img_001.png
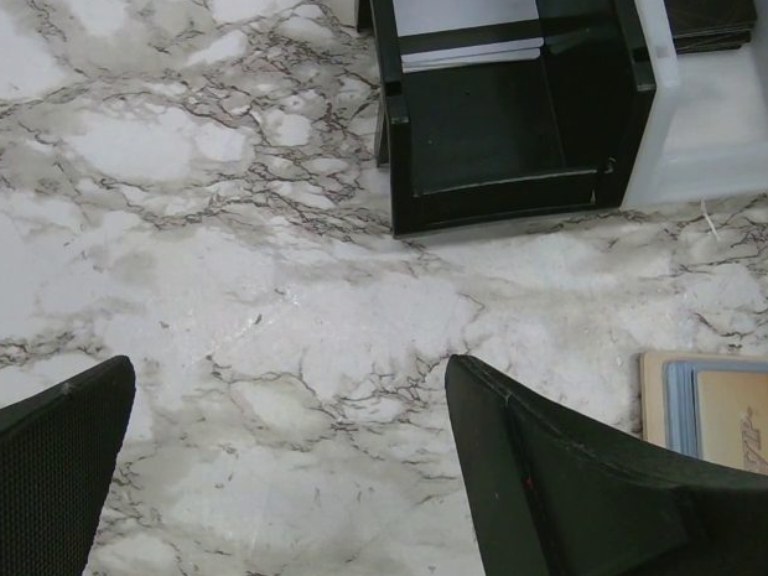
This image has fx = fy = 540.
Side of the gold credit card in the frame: right.
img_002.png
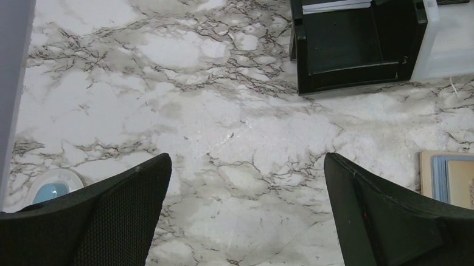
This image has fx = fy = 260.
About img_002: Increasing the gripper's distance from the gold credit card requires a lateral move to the left.
